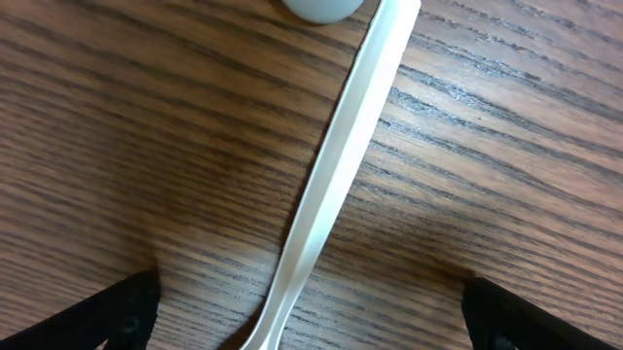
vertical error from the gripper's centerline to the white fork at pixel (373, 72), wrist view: 6.1 cm up
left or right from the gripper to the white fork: Right
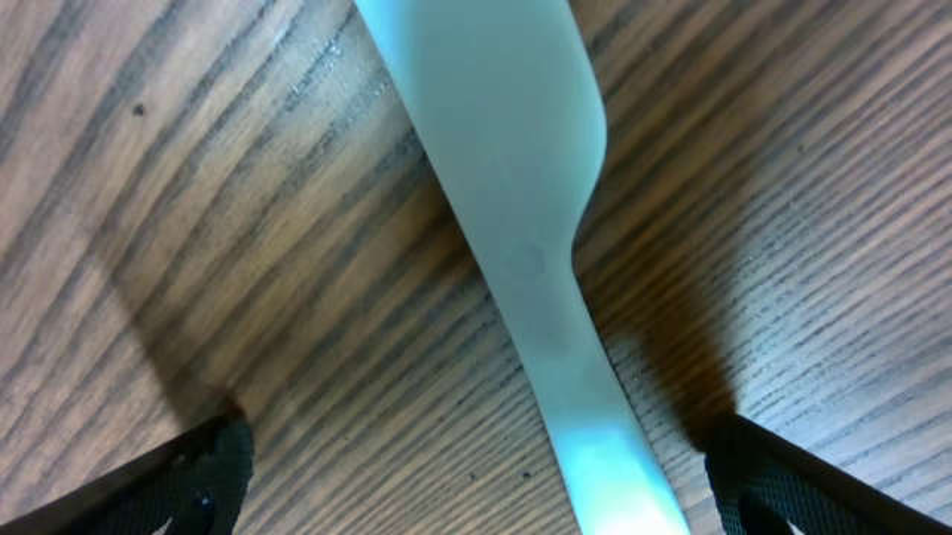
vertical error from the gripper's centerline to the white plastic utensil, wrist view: 7.0 cm up
